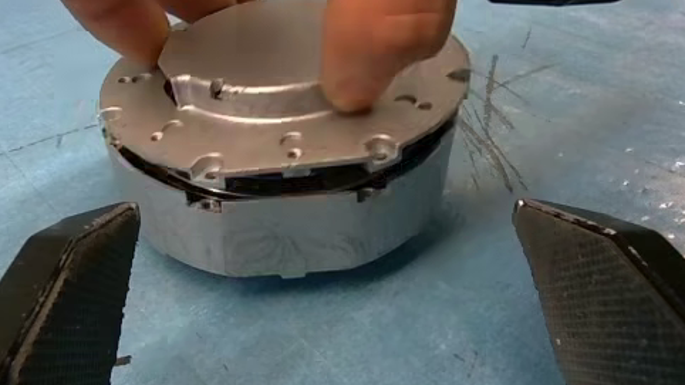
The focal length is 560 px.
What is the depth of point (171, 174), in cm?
11.9
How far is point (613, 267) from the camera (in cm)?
7.4
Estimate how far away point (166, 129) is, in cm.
12.5
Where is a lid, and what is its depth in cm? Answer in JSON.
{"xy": [269, 98], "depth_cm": 12.0}
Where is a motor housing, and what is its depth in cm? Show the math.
Location: (282, 233)
Opposite edges: (104, 137), (454, 137)
Size in the image = 454 − 104 = 350 px
Real size ≈ 8.1 cm
Distance = focal length × real size / size in the image = 560 × 8.1 / 350 = 13.0 cm
